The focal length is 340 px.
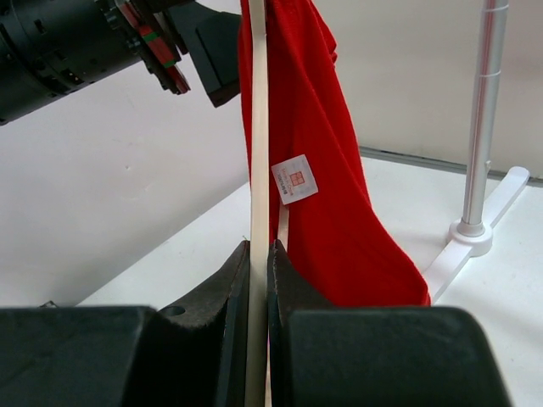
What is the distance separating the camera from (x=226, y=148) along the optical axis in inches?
32.52

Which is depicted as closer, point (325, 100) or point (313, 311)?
point (313, 311)

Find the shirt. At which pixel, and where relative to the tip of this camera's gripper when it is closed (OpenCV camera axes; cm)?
[331, 195], offset (3.9, -2.5, 4.5)

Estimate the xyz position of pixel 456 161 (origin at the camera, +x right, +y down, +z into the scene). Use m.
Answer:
(0.372, -0.090, 0.674)

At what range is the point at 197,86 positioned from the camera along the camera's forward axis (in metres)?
0.733

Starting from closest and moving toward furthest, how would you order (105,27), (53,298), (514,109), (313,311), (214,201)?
(313,311) < (105,27) < (514,109) < (53,298) < (214,201)

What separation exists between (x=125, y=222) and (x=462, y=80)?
723mm

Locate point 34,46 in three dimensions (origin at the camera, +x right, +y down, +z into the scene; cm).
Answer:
(-13.0, -8.7, 18.0)

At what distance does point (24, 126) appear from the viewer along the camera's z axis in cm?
57.1

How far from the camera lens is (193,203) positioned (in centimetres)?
81.6

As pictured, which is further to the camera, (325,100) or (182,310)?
(325,100)

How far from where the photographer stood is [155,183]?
74.5cm

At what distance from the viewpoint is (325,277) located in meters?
0.208

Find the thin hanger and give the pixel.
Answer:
(259, 170)

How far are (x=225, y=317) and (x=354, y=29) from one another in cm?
74.8

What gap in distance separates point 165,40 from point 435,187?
1.926 feet

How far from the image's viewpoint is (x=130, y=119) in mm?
672

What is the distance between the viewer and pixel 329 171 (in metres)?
0.190

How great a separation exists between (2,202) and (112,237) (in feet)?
0.673
